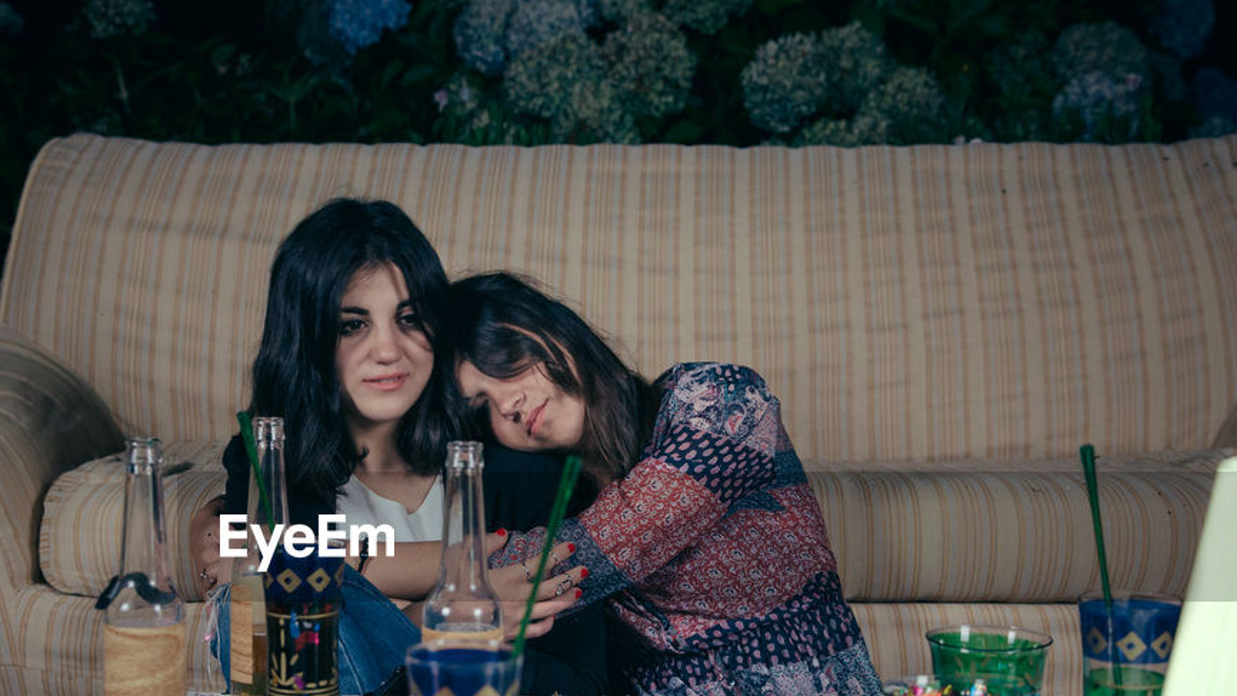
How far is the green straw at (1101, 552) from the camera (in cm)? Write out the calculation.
Edges: (1086, 444), (1115, 682)
Physical size ≈ 14.1 cm
Size in pixels = √((1115 − 1086)² + (682 − 444)²) = 240 px
Focal length ≈ 1410 px
Depth = focal length × physical size / size in pixels = 1410 × 14.1 / 240 = 82.8 cm
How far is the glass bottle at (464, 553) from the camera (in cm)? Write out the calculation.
Edges: (463, 441), (463, 648)
Physical size ≈ 15.7 cm
Size in pixels = 648 − 441 = 207 px
Depth = focal length × physical size / size in pixels = 1410 × 15.7 / 207 = 106.9 cm
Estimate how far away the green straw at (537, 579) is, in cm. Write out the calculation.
Edges: (575, 454), (519, 659)
Physical size ≈ 11.0 cm
Size in pixels = √((575 − 519)² + (659 − 454)²) = 213 px
Depth = focal length × physical size / size in pixels = 1410 × 11.0 / 213 = 72.8 cm
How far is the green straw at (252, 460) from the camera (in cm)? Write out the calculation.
Edges: (245, 411), (257, 522)
Physical size ≈ 8.6 cm
Size in pixels = √((257 − 245)² + (522 − 411)²) = 112 px
Depth = focal length × physical size / size in pixels = 1410 × 8.6 / 112 = 108.3 cm
